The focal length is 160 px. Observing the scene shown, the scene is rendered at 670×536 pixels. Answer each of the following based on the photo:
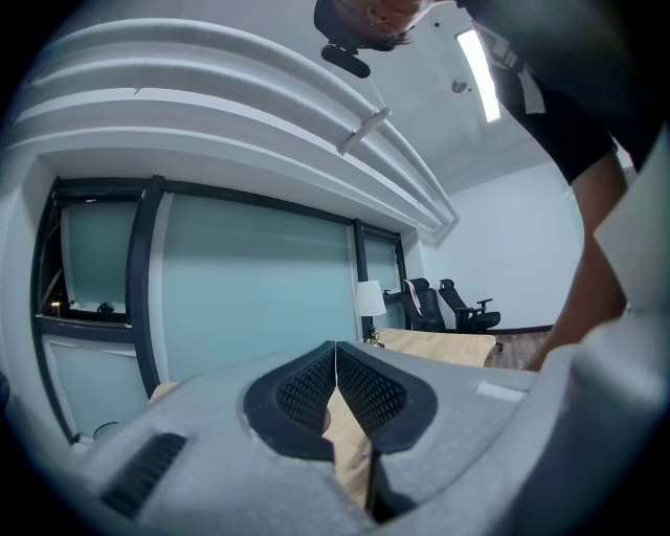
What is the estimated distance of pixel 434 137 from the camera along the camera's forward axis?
6.190 feet

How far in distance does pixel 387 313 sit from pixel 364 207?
1237mm

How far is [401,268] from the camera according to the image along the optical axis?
2061mm

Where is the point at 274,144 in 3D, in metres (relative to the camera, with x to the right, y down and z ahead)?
(-0.372, -0.749, 0.800)

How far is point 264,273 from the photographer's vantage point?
1026 millimetres

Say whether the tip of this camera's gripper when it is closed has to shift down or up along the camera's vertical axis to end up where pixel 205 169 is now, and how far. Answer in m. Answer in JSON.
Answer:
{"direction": "up", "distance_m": 0.590}

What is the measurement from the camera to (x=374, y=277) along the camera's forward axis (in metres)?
1.731

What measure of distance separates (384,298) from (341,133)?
62.15 inches

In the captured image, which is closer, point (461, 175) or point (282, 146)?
point (282, 146)

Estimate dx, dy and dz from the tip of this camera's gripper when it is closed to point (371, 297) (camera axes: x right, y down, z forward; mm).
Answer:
(168, 102, 648)

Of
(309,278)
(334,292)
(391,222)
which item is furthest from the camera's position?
(391,222)

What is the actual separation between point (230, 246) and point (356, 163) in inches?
42.80

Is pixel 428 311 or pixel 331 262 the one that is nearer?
pixel 331 262

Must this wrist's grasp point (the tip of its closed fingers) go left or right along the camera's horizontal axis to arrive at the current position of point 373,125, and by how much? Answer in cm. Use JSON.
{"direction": "right", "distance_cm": 20.7}

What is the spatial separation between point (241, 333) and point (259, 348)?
0.512 ft

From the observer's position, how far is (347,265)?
1.522 m

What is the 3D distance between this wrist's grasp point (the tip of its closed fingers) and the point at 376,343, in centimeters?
78.8

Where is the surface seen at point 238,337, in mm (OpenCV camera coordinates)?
(-608, 448, 851)

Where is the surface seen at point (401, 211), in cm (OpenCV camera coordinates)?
(80.7, -66.4, 179.2)

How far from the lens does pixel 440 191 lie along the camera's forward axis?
4.635 ft

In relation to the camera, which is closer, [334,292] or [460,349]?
[460,349]

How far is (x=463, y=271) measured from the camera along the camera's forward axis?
2.170 metres

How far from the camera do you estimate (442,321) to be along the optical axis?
1568mm

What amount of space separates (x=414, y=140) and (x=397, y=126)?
1.455 feet

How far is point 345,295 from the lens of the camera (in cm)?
146.0

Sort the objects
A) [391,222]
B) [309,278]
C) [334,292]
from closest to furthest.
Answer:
[309,278] < [334,292] < [391,222]

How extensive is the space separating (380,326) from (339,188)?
145.3cm
